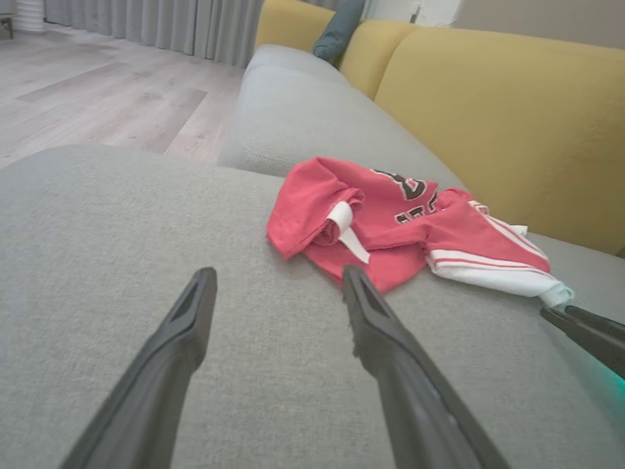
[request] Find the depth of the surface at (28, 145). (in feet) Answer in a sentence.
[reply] The camera is separated from the surface at (28, 145) by 3 ft.
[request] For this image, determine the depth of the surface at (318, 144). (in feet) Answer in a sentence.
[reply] The surface at (318, 144) appears at a camera distance of 2 ft.
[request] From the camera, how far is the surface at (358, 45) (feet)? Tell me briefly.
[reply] The depth of the surface at (358, 45) is 7 ft.
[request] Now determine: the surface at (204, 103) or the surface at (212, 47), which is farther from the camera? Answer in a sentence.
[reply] Between the surface at (204, 103) and the surface at (212, 47), the object deeper in the scene is the surface at (212, 47).
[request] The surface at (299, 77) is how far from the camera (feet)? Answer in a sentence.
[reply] The z-distance from the camera to the surface at (299, 77) is 4 ft.
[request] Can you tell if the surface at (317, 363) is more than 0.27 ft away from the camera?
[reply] yes
